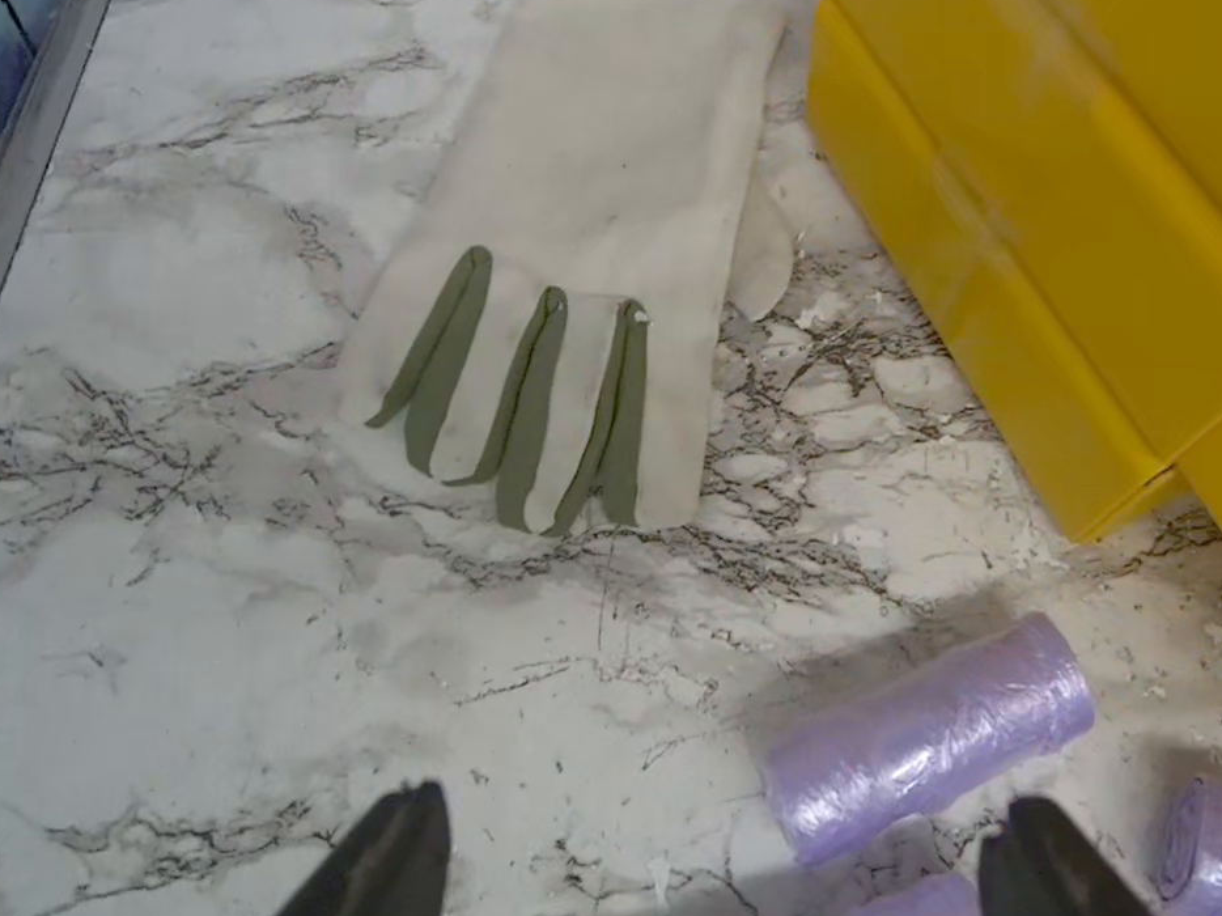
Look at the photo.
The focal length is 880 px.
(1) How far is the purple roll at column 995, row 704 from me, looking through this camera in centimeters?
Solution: 26.6 cm
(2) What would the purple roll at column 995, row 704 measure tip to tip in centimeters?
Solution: 10.2 cm
